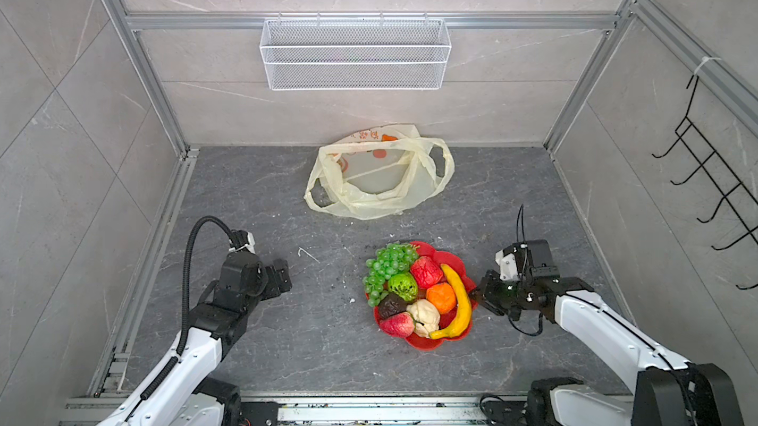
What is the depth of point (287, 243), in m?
1.014
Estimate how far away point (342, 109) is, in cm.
116.0
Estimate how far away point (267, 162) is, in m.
1.190
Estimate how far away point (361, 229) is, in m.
1.033
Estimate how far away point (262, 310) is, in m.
0.897
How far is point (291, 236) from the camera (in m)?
1.026
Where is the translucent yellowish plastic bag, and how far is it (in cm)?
(381, 171), 116.1 cm
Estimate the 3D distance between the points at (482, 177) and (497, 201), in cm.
8.9
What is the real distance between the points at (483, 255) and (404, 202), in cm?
24.4
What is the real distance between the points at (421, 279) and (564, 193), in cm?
59.6
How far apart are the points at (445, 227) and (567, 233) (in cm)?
32.5
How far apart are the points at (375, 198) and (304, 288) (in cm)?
29.5
